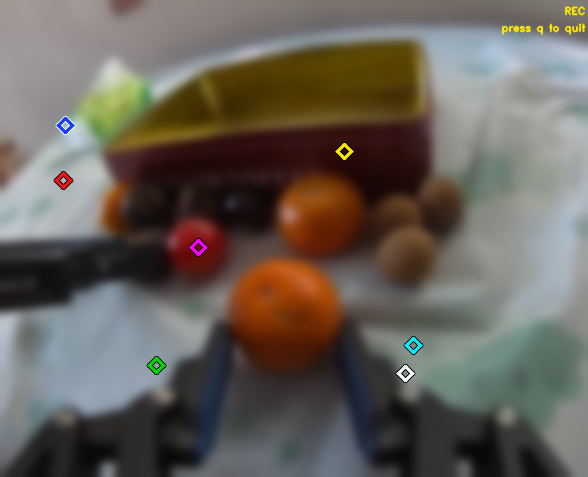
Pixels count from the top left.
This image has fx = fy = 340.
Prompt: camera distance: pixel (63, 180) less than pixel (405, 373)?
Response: nope

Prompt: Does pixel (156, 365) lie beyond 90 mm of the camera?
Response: yep

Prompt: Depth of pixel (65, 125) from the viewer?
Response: 413 mm

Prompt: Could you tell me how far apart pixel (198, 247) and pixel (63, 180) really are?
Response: 349 mm

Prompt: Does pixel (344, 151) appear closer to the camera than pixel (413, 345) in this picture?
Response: nope

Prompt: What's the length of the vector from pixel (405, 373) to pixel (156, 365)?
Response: 107 mm

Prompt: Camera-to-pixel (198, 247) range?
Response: 160 mm

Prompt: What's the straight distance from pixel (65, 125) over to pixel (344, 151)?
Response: 475 mm

